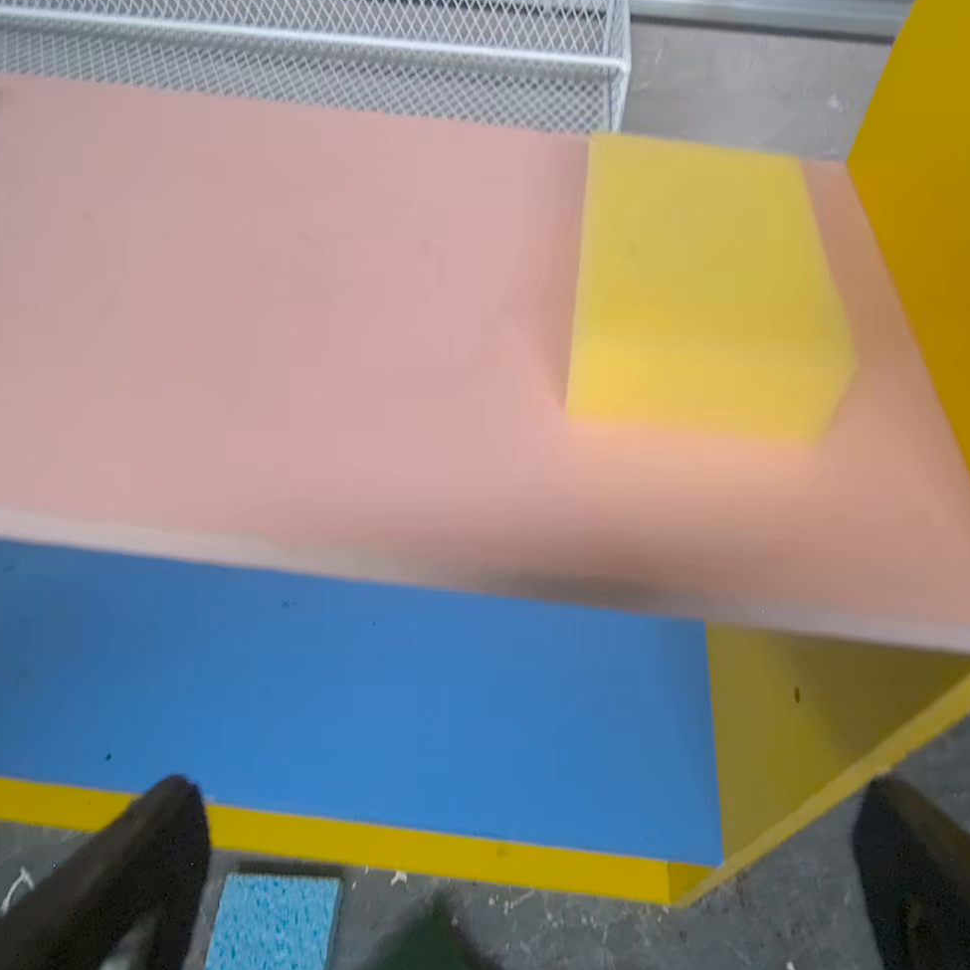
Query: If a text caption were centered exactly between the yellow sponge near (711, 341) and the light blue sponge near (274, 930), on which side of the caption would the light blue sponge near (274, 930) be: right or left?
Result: Left.
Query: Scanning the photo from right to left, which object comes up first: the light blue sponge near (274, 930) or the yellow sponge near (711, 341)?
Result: The yellow sponge.
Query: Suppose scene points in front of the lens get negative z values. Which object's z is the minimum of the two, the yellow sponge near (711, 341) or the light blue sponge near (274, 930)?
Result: The light blue sponge.
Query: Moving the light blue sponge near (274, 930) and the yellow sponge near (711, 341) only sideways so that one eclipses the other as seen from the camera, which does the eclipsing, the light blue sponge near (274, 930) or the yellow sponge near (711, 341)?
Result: The yellow sponge.
